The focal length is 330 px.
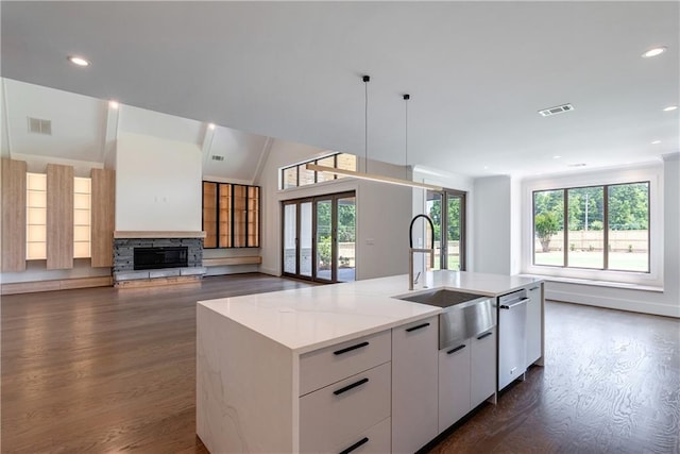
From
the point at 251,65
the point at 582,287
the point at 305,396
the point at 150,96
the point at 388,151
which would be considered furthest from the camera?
the point at 582,287

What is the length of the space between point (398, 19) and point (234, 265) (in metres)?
9.18

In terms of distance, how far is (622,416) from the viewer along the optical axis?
7.84 ft

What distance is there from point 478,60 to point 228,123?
2732 millimetres

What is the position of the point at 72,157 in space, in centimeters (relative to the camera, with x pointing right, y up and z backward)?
(-620, 160, -762)

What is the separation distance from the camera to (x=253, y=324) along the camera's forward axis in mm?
1617

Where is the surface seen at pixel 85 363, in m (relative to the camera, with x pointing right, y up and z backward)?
(-2.49, -1.33, -3.21)

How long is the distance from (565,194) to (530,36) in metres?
6.20

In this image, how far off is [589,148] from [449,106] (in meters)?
3.07

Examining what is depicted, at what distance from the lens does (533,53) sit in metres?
2.34

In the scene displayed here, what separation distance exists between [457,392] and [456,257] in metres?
5.55

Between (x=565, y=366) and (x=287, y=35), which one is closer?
(x=287, y=35)

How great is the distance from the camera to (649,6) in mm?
1854

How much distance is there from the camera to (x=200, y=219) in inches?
342

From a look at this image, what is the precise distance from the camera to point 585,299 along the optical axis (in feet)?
20.1

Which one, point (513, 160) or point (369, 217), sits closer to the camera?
point (513, 160)

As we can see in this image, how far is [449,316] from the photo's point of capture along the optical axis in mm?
2080

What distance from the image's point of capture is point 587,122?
12.5 feet

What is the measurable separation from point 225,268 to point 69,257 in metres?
3.79

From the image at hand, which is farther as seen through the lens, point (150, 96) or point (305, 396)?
point (150, 96)

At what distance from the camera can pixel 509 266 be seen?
7188 mm

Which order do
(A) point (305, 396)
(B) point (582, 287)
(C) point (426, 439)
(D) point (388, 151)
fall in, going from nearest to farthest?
1. (A) point (305, 396)
2. (C) point (426, 439)
3. (D) point (388, 151)
4. (B) point (582, 287)

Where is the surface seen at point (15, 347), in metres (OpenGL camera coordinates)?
(-3.59, -1.33, -3.63)
